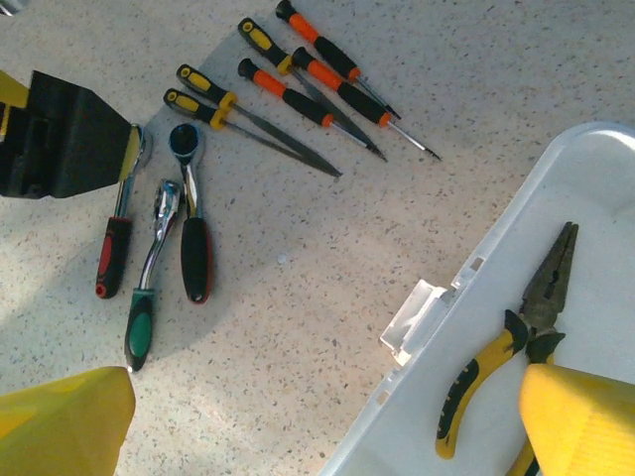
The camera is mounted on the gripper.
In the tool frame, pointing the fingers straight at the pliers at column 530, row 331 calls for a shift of 12.4 cm right and 7.7 cm down.
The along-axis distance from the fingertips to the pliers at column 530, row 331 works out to 11.5 cm.
